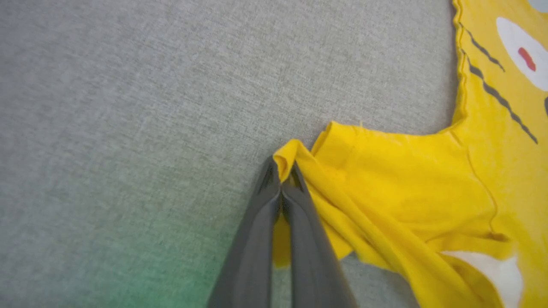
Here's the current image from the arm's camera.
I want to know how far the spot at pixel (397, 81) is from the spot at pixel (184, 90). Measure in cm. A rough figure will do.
12cm.

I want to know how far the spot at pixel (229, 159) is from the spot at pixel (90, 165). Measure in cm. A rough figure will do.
6cm.

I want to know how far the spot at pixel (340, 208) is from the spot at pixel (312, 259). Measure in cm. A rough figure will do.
4cm.

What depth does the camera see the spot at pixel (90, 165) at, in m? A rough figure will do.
0.08m.

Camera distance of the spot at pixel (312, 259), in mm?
58mm.

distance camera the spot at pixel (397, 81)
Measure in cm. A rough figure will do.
12cm.

